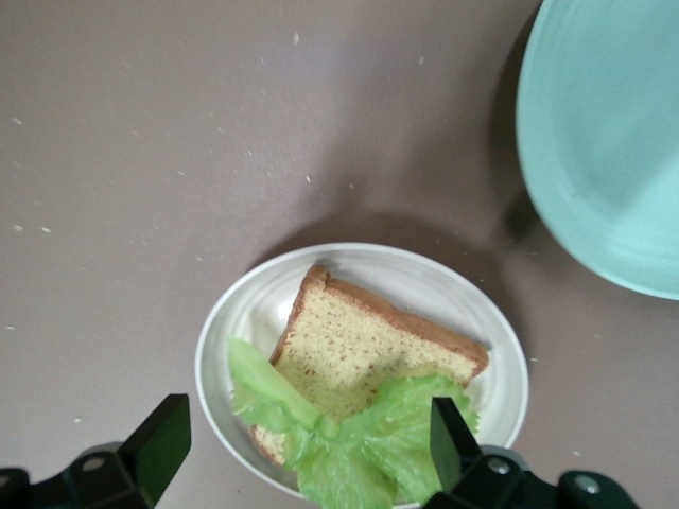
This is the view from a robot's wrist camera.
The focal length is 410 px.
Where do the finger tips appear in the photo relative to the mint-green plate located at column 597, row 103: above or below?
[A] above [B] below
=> B
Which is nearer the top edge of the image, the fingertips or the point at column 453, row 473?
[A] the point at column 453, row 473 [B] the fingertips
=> B
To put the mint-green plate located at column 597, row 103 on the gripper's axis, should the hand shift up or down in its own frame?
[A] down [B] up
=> B
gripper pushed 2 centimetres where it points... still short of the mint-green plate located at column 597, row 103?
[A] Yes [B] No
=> A
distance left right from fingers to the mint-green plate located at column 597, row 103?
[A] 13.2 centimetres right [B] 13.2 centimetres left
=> A
